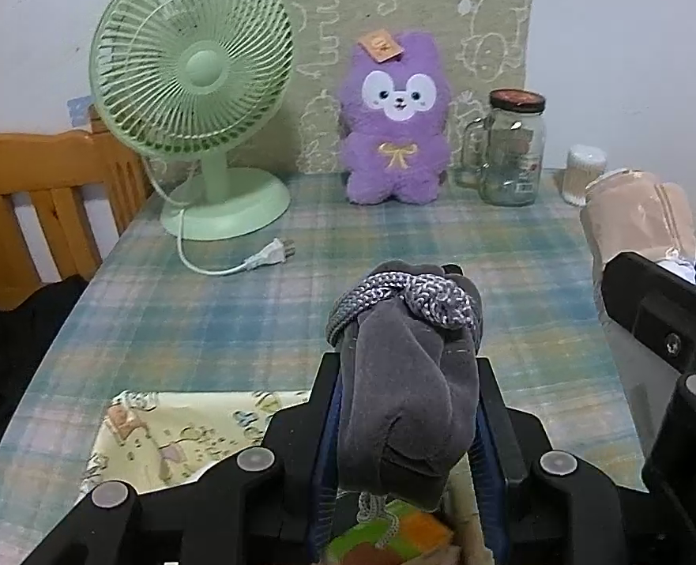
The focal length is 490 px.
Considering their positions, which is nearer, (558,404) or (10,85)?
(558,404)

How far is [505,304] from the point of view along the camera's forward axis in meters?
0.443

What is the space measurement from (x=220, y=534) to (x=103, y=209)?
77.3cm

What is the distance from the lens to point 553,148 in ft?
2.203

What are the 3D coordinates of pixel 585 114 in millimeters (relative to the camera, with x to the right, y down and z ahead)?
(355, -250, 638)

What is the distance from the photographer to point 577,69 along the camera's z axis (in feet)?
1.962

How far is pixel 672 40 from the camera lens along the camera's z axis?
0.555 metres

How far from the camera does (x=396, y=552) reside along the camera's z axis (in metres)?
0.191

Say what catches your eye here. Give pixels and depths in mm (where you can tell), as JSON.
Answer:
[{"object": "glass jar", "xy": [513, 158]}, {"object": "patterned fabric box", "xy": [175, 431], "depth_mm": 251}, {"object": "orange tag", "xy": [378, 46], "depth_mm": 560}, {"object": "gray drawstring pouch", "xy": [404, 387], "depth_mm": 93}, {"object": "purple plush toy", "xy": [394, 122], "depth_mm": 558}]

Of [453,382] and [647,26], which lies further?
[647,26]

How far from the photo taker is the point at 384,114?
1.833 ft

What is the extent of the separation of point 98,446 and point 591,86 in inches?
28.68

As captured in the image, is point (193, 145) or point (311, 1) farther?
point (311, 1)

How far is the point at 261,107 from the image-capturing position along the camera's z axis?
48.4cm

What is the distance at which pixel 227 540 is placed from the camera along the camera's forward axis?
0.198 ft

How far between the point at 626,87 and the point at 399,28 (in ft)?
1.181

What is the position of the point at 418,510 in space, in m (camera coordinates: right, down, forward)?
(0.030, 0.106, 0.206)

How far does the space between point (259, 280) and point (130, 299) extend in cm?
14.0
